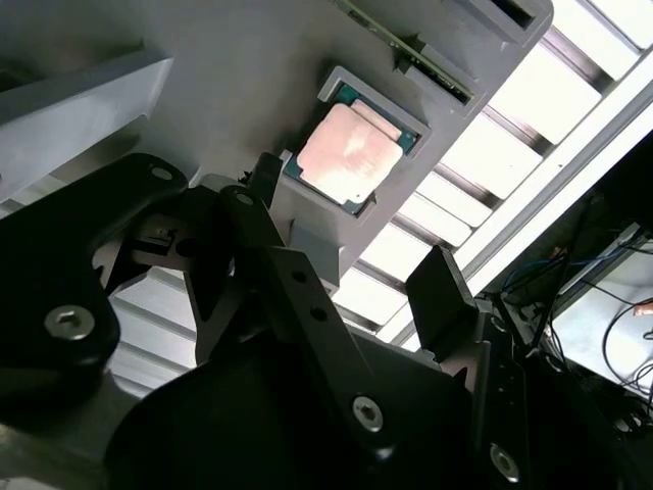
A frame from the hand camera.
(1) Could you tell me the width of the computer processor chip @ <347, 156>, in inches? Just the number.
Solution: 1.7
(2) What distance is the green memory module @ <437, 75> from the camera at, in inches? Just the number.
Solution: 6.8
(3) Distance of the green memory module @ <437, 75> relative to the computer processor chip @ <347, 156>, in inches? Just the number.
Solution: 2.2
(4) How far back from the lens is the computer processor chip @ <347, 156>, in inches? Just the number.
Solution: 8.0
